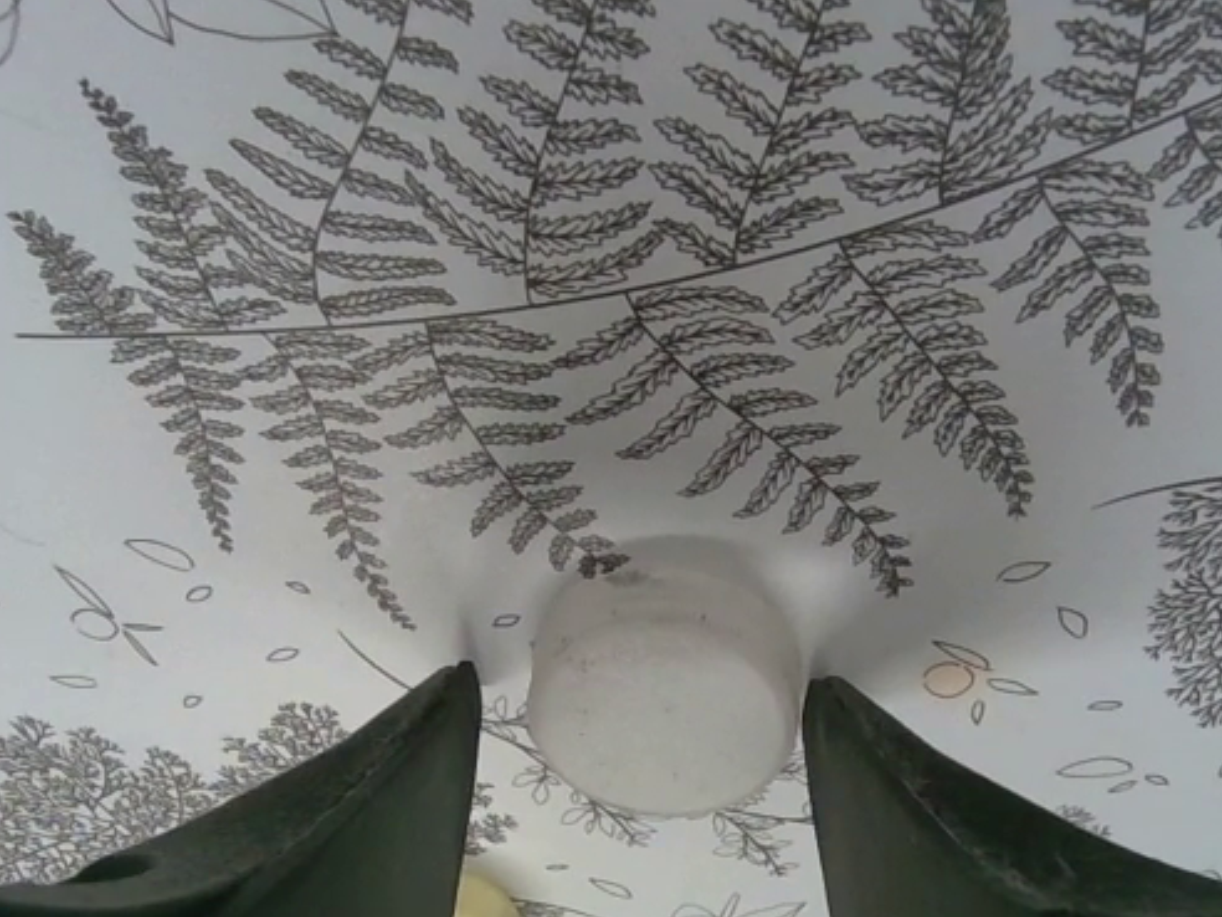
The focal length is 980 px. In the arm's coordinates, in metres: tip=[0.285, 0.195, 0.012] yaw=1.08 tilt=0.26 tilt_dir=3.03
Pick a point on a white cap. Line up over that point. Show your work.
White cap: at (666, 647)
Where the gripper would land: (639, 690)
Offset right in the picture: about 0.005 m
Offset up in the picture: about 0.015 m
Picture right, in the arm's axes = (cos(yaw), sin(yaw)) = (cos(1.08), sin(1.08)) = (0.471, 0.882)
Picture up, in the arm's axes = (-sin(yaw), cos(yaw)) = (-0.882, 0.471)
Move = offset right * picture right + offset up * picture up = 0.005 * (0.471, 0.882) + 0.015 * (-0.882, 0.471) = (-0.011, 0.011) m
Target = tip + move = (0.285, 0.195) + (-0.011, 0.011) = (0.274, 0.206) m
Length of the move = sqrt((-0.011)^2 + 0.011^2) = 0.016 m
Lined up already (within 0.02 m)? 0.016 < 0.02, so yes
